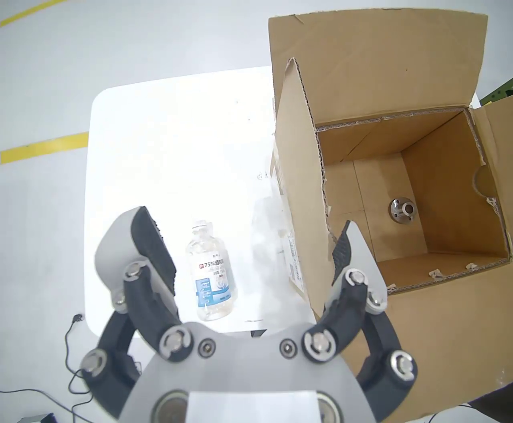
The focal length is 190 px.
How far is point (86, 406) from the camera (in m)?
0.886
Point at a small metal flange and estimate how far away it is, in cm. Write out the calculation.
Pixel: (402, 209)
Opposite edges: (402, 197), (402, 224)
Size in the image = 224 - 197 = 27 px
Actual size: about 5.4 cm
Distance from the camera = focal length * actual size / size in the image = 190 * 5.4 / 27 = 38.0 cm
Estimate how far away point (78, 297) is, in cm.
99.3
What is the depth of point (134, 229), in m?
0.094
